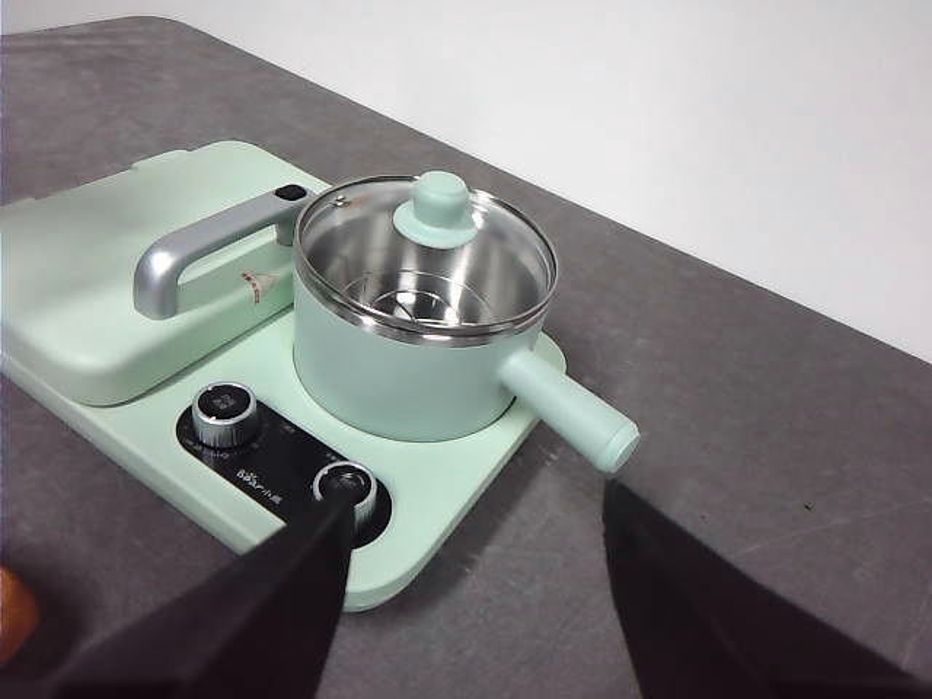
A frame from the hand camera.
If the chrome handle at pixel column 182, row 246 slides left in the image, does the sideways gap between it and the lid at pixel column 434, row 241 get smaller? -> no
Which image direction, right or left, takes a centred tool toward the chrome handle at pixel column 182, row 246? -> left
